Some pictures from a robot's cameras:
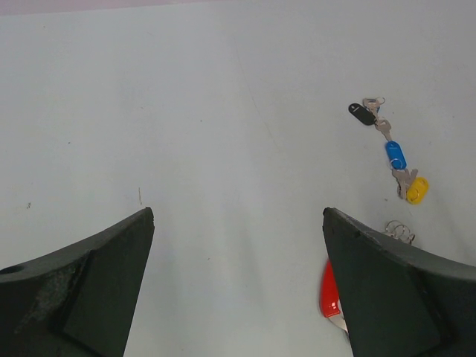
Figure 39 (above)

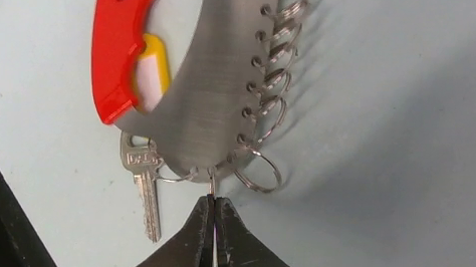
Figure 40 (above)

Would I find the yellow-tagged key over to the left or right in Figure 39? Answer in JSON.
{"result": "right"}
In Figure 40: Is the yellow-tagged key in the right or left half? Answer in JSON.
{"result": "left"}
